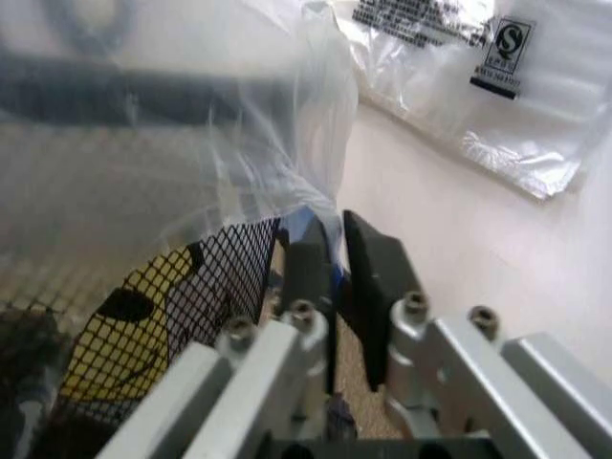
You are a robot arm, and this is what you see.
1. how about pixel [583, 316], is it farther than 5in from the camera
yep
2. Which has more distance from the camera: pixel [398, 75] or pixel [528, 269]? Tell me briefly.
Pixel [398, 75].
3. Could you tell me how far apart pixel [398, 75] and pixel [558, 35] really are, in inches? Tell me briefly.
Roughly 5.4in.
